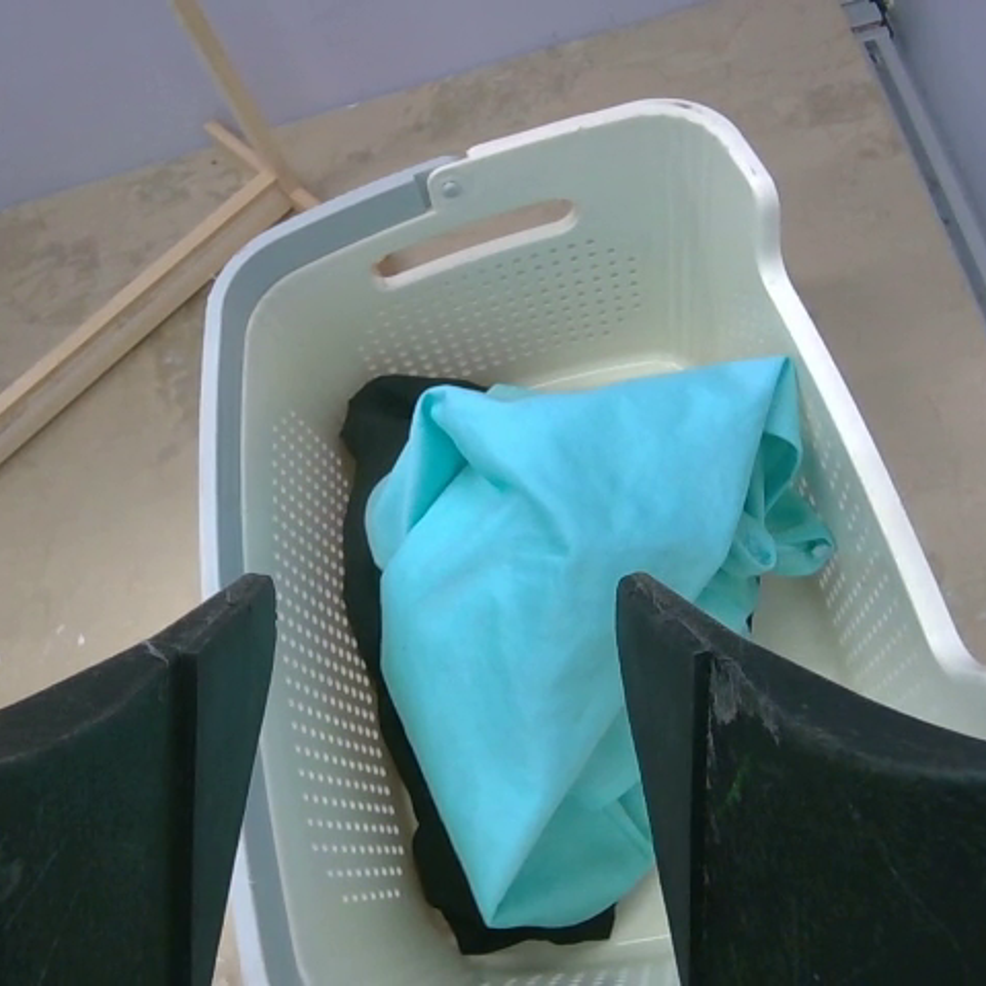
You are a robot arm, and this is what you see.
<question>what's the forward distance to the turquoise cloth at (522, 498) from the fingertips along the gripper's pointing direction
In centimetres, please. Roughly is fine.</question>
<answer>14</answer>
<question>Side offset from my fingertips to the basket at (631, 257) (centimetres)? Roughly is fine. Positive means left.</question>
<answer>-10</answer>
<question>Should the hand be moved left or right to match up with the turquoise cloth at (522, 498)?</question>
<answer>right</answer>
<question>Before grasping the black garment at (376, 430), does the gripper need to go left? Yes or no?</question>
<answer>yes</answer>
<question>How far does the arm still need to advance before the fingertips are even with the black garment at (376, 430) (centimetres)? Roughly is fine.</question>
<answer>25</answer>
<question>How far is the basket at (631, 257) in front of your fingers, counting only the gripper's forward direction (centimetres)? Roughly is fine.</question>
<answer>31</answer>
